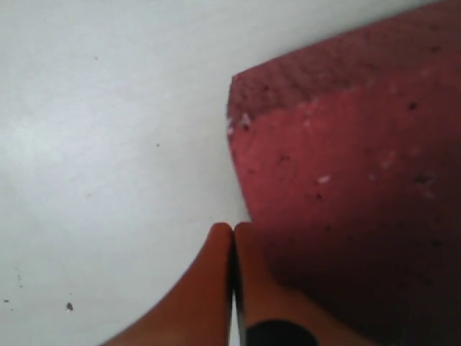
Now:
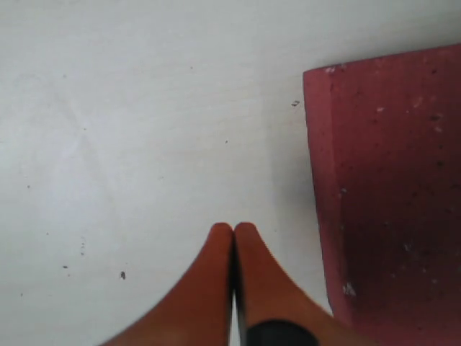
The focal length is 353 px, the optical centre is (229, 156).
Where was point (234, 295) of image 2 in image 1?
on the gripper
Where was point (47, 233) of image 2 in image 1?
out of view
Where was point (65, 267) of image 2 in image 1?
[6, 301]
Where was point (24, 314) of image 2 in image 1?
out of view
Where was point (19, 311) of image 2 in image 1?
out of view
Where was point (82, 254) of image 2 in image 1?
[20, 286]
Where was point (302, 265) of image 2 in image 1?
hidden
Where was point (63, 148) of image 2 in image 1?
out of view
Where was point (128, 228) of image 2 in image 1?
[64, 256]
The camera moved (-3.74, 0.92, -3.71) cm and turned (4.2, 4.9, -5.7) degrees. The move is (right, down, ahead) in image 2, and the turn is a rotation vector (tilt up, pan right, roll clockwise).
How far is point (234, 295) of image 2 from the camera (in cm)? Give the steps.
Match in image 1: it moves with the camera, so can't triangulate
Estimated depth ≈ 10.6 cm
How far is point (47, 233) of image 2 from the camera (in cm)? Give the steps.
Match in image 1: out of view, so can't triangulate
Estimated depth ≈ 18.5 cm
